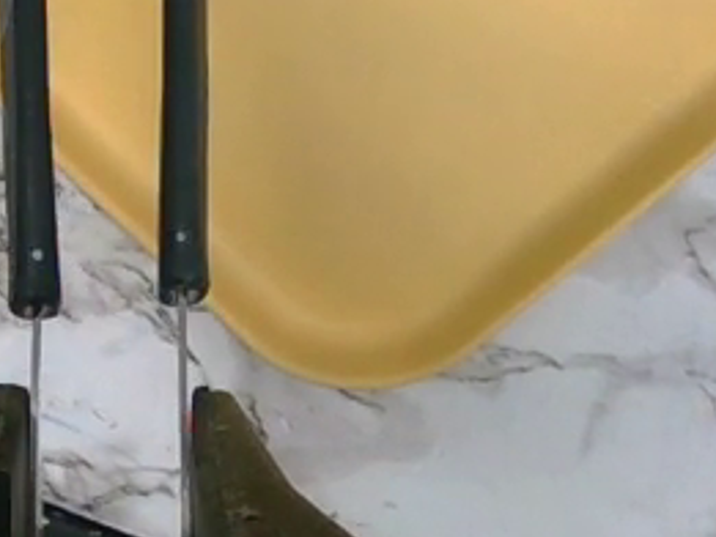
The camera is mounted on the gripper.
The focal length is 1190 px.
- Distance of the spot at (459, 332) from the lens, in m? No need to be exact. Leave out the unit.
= 0.26
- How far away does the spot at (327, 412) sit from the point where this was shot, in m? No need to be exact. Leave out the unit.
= 0.28
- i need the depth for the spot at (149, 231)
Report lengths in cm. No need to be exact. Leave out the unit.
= 25
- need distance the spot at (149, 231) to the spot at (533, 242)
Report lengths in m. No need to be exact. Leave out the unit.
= 0.08
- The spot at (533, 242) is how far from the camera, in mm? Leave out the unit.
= 264
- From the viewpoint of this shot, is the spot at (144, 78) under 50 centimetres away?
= Yes.
